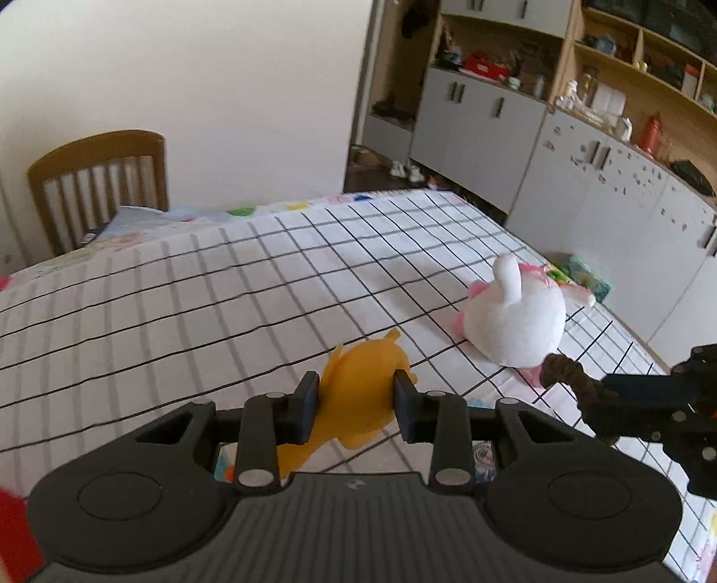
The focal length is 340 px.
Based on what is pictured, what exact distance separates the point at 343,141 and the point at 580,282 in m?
1.510

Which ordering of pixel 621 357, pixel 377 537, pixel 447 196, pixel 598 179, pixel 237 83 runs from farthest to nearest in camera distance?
1. pixel 598 179
2. pixel 237 83
3. pixel 447 196
4. pixel 621 357
5. pixel 377 537

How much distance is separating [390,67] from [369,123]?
0.584 meters

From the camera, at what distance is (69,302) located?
266mm

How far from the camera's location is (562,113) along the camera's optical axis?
1.436 metres

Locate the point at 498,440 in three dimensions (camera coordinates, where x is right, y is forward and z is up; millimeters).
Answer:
(40, 82, -39)

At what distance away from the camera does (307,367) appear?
27.3 centimetres

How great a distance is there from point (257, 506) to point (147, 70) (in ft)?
3.512

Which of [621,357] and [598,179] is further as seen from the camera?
[598,179]

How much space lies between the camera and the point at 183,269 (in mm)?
334

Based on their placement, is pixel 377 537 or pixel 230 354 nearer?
pixel 377 537

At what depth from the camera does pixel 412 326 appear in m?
0.328

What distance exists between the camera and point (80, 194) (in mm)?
700

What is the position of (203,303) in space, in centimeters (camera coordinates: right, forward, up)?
(-14.9, 30.5, -0.4)

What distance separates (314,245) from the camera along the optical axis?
1.322 feet

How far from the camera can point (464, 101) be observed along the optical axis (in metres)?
1.913

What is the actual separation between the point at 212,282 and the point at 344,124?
1077mm

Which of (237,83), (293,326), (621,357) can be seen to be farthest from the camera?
(237,83)

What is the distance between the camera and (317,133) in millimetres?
1136

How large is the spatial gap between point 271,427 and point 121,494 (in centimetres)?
4.4

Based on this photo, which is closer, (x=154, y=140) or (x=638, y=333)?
(x=154, y=140)

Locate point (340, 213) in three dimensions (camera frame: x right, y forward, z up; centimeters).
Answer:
(-2.2, 47.2, 12.3)

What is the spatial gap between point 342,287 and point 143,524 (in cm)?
32.0
